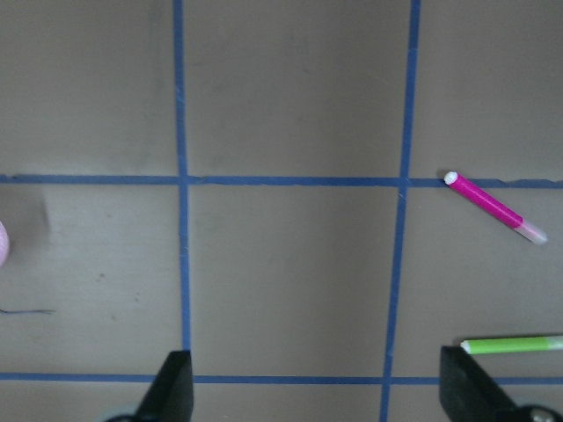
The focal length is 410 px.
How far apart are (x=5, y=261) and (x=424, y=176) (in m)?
0.472

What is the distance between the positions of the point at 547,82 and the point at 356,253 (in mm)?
266

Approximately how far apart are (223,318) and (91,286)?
0.504 ft

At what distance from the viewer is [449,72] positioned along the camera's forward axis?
419mm

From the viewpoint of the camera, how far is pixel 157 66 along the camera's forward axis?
0.418 meters

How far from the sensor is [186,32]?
0.412 meters

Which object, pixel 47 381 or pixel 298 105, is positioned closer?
pixel 298 105

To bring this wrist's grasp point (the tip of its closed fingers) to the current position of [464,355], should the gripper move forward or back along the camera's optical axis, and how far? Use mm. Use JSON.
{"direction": "back", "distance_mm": 25}

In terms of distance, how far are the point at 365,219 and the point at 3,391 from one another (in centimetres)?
47.8

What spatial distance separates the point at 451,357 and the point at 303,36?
358 millimetres

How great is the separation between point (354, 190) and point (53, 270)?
34.8 cm

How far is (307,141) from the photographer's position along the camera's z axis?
0.432m

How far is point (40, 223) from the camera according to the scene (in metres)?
0.449

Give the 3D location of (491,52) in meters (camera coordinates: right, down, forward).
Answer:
(0.212, -0.162, 0.416)

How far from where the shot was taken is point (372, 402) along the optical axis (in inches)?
19.38

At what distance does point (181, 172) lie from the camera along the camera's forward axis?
1.440ft

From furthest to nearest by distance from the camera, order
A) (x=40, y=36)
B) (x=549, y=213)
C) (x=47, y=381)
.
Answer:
(x=47, y=381) → (x=549, y=213) → (x=40, y=36)

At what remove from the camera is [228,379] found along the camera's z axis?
0.486 meters

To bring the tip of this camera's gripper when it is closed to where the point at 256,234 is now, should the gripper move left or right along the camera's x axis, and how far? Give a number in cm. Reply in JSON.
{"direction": "left", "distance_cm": 4.1}

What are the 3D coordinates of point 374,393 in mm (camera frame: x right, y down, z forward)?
(109, 219, 490)

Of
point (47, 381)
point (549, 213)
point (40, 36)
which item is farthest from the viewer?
point (47, 381)

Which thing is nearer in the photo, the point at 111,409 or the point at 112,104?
the point at 112,104

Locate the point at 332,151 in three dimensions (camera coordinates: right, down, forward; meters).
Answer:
(0.052, -0.063, 0.435)

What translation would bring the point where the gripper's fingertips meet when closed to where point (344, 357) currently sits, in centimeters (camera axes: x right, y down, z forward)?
(6.0, 11.4, 32.0)

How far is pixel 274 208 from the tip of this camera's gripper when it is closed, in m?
0.293

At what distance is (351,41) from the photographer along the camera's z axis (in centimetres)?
41.3

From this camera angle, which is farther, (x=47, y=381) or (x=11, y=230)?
(x=47, y=381)
